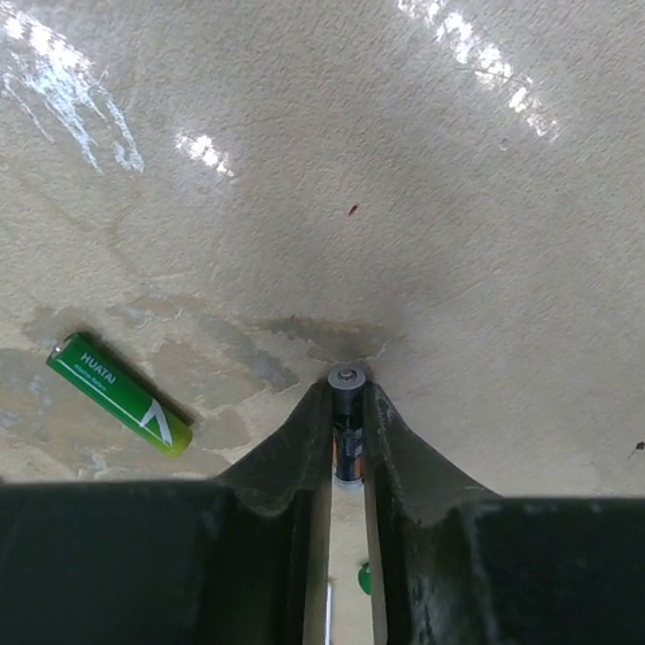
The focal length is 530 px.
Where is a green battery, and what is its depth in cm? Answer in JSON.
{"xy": [120, 393], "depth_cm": 13.6}
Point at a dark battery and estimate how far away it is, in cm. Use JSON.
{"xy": [347, 410], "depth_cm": 14.0}
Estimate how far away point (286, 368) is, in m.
0.145
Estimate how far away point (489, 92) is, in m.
0.106
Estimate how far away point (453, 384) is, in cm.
15.2
